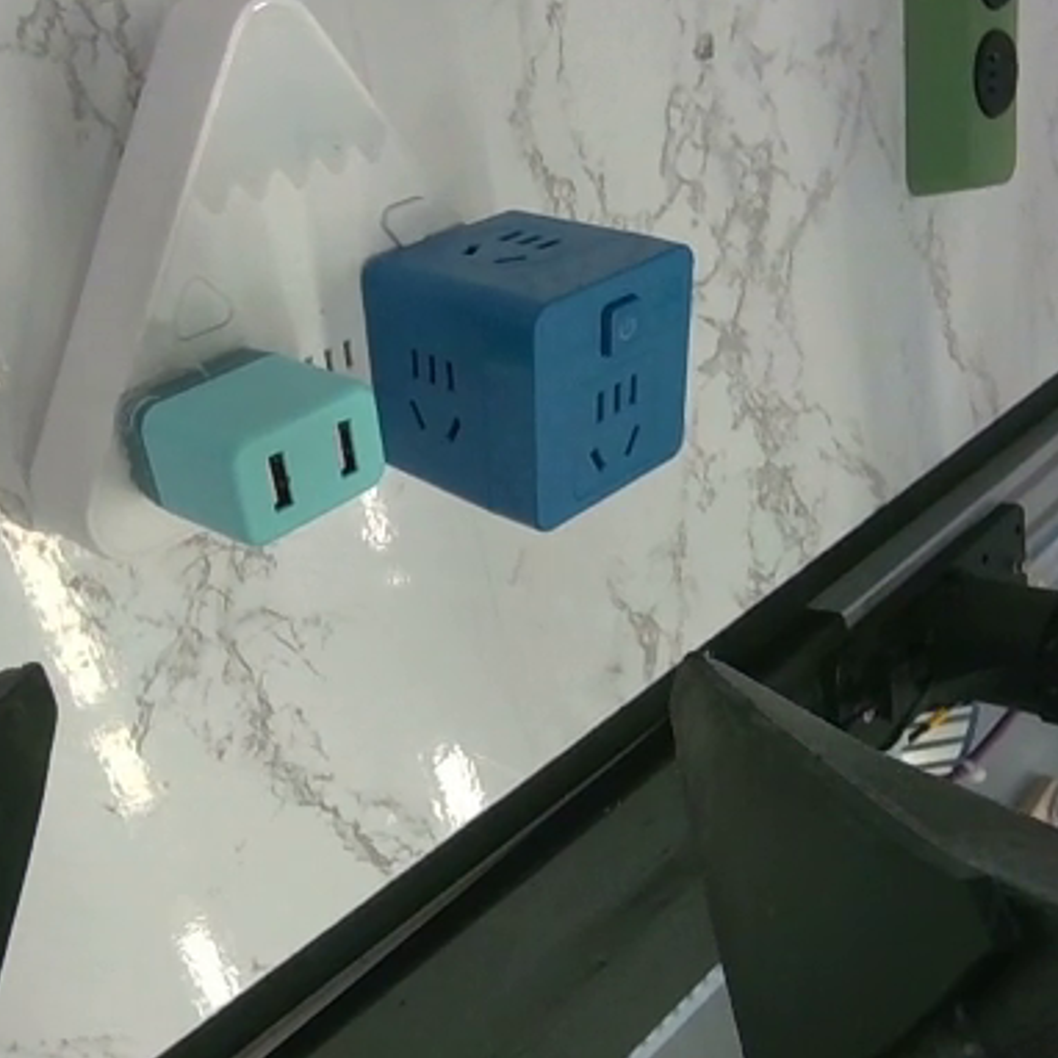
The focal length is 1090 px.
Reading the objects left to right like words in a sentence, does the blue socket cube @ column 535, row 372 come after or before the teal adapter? after
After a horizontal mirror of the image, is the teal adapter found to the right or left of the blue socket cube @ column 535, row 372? right
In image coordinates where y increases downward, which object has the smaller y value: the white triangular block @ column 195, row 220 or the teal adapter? the white triangular block
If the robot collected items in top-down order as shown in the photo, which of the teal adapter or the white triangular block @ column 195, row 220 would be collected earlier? the white triangular block
